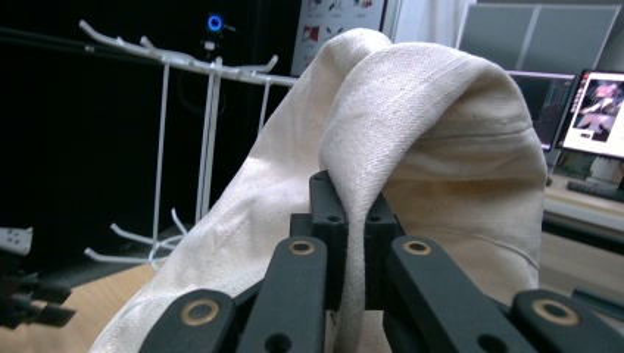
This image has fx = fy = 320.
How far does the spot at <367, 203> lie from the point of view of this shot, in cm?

Looks like 8.7 centimeters.

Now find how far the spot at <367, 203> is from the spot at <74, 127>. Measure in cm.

Approximately 133.2 centimeters.

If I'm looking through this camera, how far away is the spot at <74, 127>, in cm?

Roughly 110.5 centimeters.

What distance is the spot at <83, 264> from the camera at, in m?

Close to 1.267 meters.

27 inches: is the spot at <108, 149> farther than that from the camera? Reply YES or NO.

YES

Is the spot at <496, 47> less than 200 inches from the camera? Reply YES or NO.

YES

